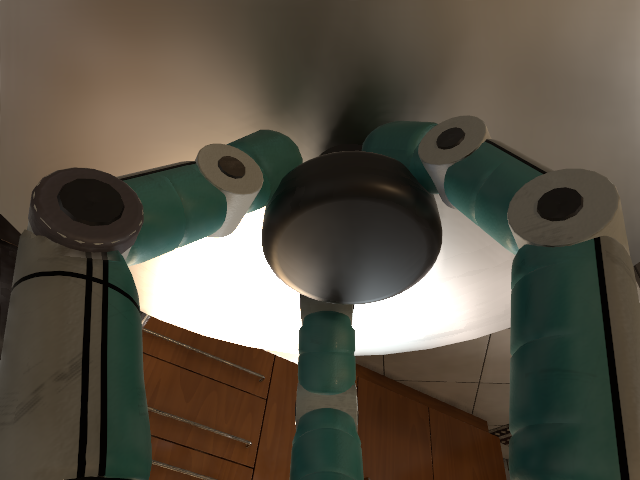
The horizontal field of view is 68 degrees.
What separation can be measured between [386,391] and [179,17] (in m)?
2.12

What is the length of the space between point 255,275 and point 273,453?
1631mm

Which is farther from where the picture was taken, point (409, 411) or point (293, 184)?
point (409, 411)

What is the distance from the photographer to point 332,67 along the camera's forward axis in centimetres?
10.3

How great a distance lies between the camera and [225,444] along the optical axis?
1.54 m

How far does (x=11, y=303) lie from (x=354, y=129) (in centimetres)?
7.9

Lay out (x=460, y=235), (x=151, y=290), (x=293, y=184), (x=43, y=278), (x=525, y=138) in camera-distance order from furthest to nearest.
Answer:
(x=151, y=290)
(x=460, y=235)
(x=525, y=138)
(x=293, y=184)
(x=43, y=278)

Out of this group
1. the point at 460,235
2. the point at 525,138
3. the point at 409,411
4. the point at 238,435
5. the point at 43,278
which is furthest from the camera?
the point at 409,411

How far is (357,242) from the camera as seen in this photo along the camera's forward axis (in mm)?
99

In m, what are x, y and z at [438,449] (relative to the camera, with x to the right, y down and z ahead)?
(0.514, 0.908, 2.039)

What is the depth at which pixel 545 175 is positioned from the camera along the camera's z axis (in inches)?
2.86

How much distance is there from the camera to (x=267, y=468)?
5.157 feet

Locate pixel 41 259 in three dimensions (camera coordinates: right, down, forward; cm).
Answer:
(-3.6, 0.3, 6.1)

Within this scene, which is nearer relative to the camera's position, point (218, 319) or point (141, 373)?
point (141, 373)

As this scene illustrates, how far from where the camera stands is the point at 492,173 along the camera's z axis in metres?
0.08

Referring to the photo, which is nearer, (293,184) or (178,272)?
(293,184)

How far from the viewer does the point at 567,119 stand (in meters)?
0.11

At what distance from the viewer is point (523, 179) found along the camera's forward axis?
75 mm

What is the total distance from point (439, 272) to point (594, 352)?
10.1 centimetres

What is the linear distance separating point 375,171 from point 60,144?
3.37 inches

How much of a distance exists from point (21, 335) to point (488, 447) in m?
2.51

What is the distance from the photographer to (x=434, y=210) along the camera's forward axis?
0.317 ft

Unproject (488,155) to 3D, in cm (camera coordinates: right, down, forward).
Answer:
(2.9, -1.5, 8.2)
